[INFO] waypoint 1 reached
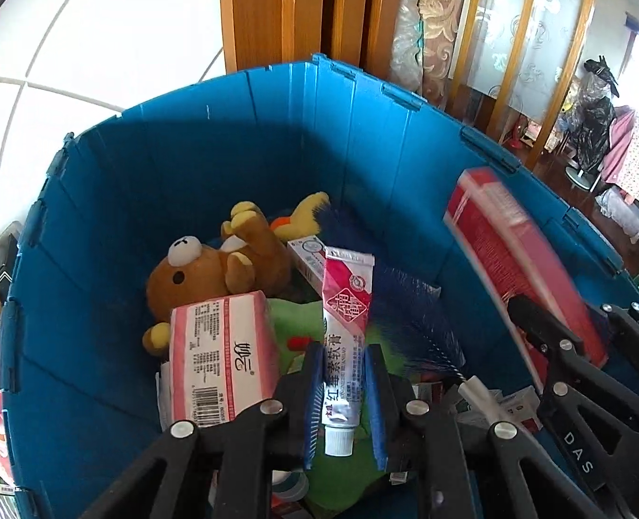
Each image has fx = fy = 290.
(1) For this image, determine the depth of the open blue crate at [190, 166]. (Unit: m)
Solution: 0.414 m.
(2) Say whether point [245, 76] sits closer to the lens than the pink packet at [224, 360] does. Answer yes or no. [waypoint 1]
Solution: No.
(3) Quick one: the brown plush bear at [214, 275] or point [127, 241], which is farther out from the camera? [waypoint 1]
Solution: Point [127, 241].
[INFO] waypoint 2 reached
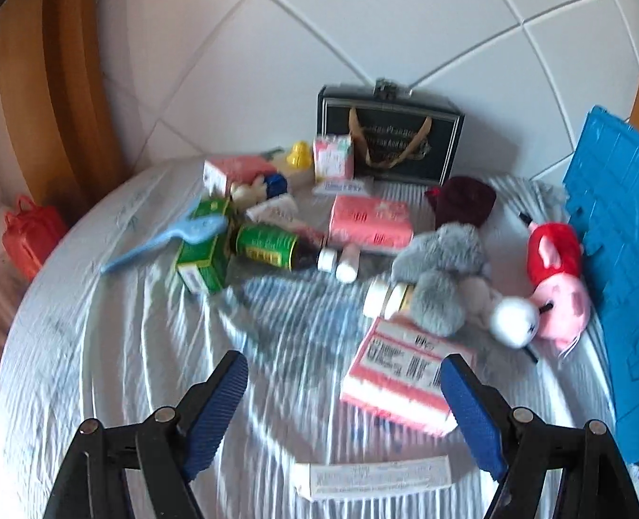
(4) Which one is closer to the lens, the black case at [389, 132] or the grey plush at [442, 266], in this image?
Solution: The grey plush.
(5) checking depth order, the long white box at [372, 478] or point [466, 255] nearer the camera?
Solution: The long white box at [372, 478].
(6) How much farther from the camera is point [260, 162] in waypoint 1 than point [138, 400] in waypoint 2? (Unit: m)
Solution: 0.213 m.
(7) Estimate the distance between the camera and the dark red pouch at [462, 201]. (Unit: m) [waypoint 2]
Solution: 0.464 m.
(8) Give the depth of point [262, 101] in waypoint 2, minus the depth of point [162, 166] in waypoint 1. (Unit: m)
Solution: 0.226 m.
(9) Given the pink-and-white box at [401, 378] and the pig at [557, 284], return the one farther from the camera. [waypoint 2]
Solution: The pig.
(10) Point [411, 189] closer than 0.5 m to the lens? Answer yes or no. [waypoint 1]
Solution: Yes.
